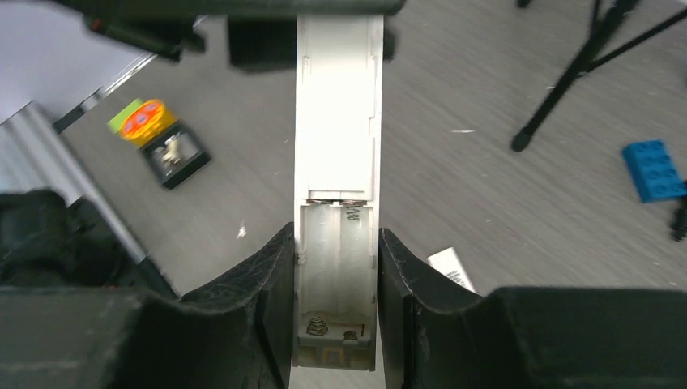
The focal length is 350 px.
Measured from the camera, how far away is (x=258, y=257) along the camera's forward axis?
105mm

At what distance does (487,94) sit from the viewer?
17.30 inches

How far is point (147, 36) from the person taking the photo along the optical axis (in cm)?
11.7

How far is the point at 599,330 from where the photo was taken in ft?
0.105

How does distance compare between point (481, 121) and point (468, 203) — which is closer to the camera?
point (468, 203)

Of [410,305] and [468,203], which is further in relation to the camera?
[468,203]

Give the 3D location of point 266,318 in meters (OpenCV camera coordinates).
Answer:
(-0.018, 0.028, 0.080)

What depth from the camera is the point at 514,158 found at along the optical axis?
0.405 m

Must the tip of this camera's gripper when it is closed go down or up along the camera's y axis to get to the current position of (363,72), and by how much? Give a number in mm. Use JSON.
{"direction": "up", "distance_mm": 57}

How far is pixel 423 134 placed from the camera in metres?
0.431

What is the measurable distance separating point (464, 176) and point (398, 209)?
87 mm

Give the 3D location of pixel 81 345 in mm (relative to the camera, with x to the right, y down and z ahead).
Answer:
(-24, 13, 31)

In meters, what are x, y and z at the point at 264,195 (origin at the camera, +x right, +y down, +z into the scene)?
(-0.100, 0.000, 0.431)

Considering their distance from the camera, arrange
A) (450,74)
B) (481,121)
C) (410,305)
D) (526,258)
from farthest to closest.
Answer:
(450,74), (481,121), (526,258), (410,305)

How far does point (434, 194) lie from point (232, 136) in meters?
0.272

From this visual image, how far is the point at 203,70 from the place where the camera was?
1.687 feet

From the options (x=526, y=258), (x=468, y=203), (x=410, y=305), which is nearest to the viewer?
(x=410, y=305)

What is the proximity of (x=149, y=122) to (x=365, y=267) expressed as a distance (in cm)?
44.2

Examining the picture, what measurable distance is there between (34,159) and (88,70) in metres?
0.161

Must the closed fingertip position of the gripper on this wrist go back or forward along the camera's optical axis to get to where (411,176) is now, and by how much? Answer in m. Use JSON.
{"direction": "forward", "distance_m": 0.264}

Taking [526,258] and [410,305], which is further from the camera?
[526,258]

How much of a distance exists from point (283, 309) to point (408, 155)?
34.4 cm

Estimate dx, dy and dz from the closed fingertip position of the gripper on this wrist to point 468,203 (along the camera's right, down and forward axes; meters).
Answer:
(0.142, -0.009, 0.245)

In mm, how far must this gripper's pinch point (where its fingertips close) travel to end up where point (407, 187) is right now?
272

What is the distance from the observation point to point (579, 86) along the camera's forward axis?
16.82 inches

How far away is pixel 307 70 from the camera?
11.6 centimetres
